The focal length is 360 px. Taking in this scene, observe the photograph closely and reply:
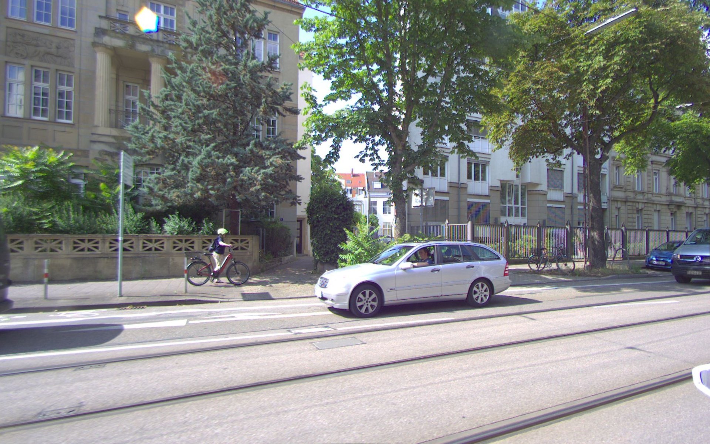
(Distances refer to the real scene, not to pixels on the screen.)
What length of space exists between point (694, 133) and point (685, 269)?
1075 cm

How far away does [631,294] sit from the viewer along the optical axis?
29.9 ft

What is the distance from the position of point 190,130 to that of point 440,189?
16760mm

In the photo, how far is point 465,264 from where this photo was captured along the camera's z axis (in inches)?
310

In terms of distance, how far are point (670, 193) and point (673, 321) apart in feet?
134

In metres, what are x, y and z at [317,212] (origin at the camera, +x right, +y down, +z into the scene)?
(-1.56, -0.45, 14.24)

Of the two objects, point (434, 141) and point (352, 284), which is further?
point (434, 141)

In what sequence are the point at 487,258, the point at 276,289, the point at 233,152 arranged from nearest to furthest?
the point at 487,258 < the point at 276,289 < the point at 233,152

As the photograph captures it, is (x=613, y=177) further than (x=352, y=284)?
Yes

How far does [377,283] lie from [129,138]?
1105cm

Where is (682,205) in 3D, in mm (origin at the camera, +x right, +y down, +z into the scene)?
(34445, -1957, 38565)

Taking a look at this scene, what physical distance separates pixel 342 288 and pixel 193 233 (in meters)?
10.6

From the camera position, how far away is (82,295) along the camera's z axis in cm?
898

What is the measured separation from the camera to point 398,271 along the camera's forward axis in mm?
7360

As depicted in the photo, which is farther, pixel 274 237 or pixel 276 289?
pixel 274 237

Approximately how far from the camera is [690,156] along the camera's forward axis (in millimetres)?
21527

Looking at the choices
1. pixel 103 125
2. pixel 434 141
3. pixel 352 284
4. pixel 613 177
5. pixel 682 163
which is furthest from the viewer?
pixel 613 177

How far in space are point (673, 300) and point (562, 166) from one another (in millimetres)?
24940

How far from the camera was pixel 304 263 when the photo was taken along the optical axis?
17.5 meters

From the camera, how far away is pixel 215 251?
1141 centimetres

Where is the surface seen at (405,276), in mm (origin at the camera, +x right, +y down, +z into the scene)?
(963, 998, 7324)

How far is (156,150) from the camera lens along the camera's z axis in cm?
1307

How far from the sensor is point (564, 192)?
99.5 feet
